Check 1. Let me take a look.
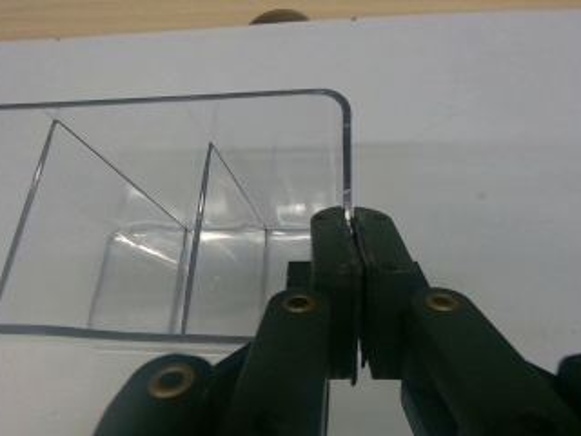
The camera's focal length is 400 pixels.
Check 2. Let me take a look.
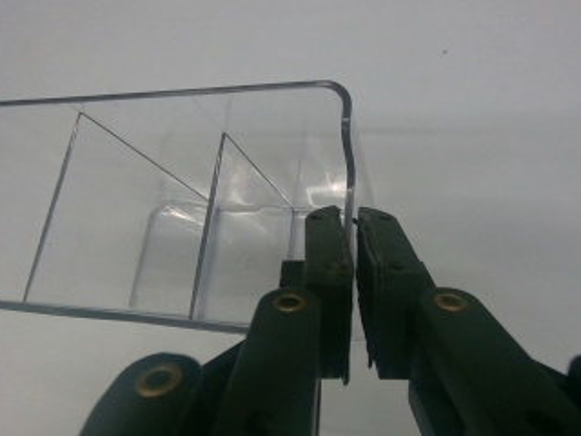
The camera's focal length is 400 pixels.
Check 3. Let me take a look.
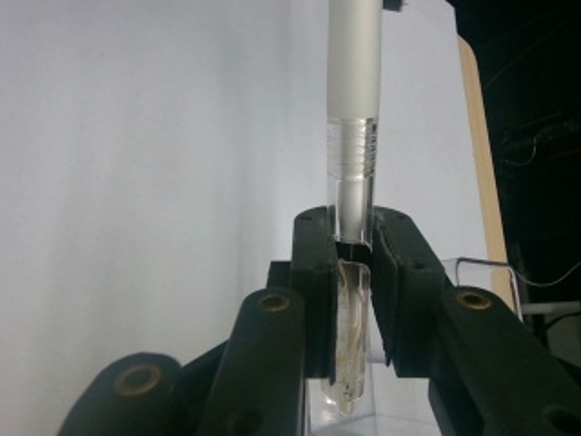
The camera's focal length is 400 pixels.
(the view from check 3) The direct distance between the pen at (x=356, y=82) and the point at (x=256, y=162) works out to 6 inches.
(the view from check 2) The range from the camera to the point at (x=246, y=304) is 7 inches.
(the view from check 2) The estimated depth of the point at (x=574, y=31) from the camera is 7 inches.
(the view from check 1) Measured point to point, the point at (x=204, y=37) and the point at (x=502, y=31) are 7 inches apart.
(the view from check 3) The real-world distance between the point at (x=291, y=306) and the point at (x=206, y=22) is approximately 8 inches.
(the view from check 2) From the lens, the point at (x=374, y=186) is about 7 inches away.
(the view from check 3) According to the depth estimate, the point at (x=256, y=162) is 9 inches from the camera.
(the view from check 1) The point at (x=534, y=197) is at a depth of 7 inches.
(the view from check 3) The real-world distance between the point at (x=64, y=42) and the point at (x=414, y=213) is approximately 10 inches.
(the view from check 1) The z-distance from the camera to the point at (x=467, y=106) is 8 inches.
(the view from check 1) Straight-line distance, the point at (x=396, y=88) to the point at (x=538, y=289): 5 inches.
